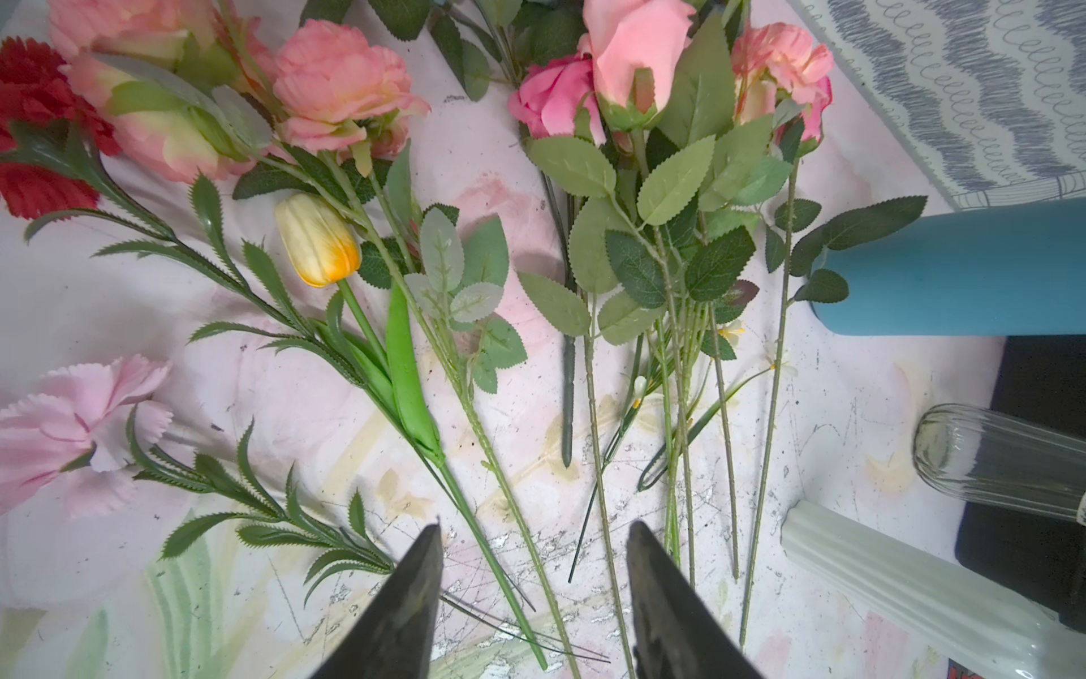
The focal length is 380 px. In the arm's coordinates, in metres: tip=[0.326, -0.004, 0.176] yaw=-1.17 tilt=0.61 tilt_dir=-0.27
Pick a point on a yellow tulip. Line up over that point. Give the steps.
Yellow tulip: at (317, 241)
Spot straight below the gripper: (435, 414)
Error right in the image ≈ -0.061 m
Error up in the image ≈ 0.091 m
Image right, in the arm's axes = (cos(yaw), sin(yaw)) = (cos(-1.17), sin(-1.17)) = (0.390, -0.921)
Image up, in the arm's axes = (-sin(yaw), cos(yaw)) = (0.921, 0.390)
Move = error right × image right + error up × image up = -0.061 × (0.390, -0.921) + 0.091 × (0.921, 0.390) = (0.060, 0.092) m
Goal = tip + move = (0.326, -0.004) + (0.060, 0.092) = (0.386, 0.088) m
Length of the move = √(0.060² + 0.092²) = 0.110 m
Already lined up (within 0.02 m)? 0.110 ≥ 0.02, so no
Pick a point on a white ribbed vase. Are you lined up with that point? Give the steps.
White ribbed vase: at (917, 593)
Spot straight below the gripper: (435, 414)
Error right in the image ≈ 0.331 m
Error up in the image ≈ -0.134 m
Image right, in the arm's axes = (cos(yaw), sin(yaw)) = (cos(-1.17), sin(-1.17)) = (0.390, -0.921)
Image up, in the arm's axes = (-sin(yaw), cos(yaw)) = (0.921, 0.390)
Move = error right × image right + error up × image up = 0.331 × (0.390, -0.921) + (-0.134) × (0.921, 0.390) = (0.006, -0.357) m
Goal = tip + move = (0.326, -0.004) + (0.006, -0.357) = (0.332, -0.361) m
Length of the move = √(0.006² + (-0.357)²) = 0.357 m
Lined up (within 0.02 m)? 0.357 ≥ 0.02, so no
